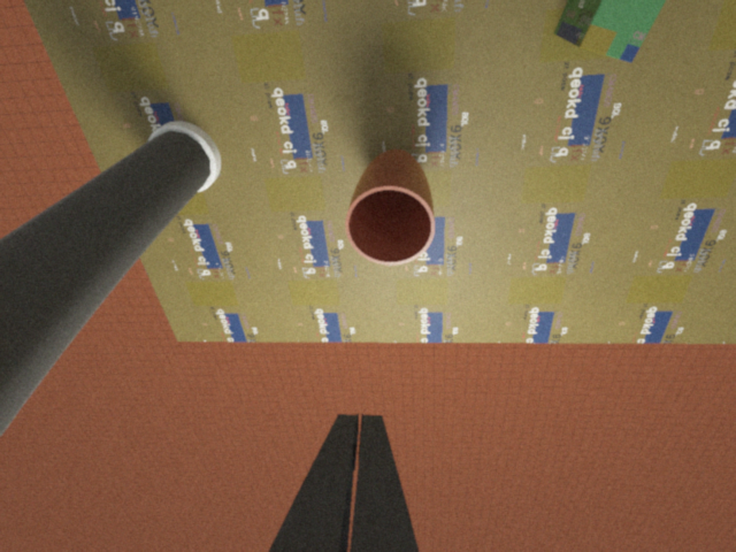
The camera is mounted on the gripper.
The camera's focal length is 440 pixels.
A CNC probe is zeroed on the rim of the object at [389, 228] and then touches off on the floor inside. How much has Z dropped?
~14.4 cm.
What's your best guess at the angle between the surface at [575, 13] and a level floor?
~90°.
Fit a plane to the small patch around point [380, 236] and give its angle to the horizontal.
~88°.
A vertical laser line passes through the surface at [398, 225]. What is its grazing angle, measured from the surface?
~5°.
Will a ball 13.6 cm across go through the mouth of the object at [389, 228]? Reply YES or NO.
NO.
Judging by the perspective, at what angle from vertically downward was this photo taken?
~36°.
